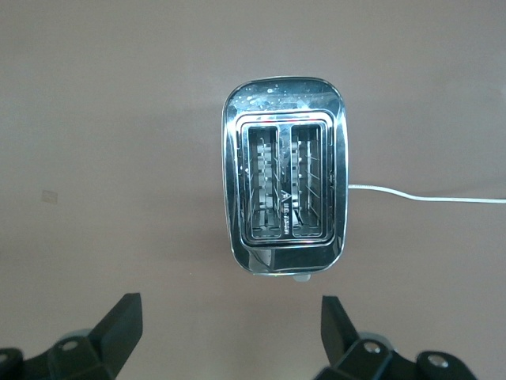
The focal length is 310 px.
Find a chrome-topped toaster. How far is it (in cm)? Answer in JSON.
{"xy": [283, 174], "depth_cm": 37.9}
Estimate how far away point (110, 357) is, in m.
0.12
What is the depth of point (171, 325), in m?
0.61
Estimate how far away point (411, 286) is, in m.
0.59
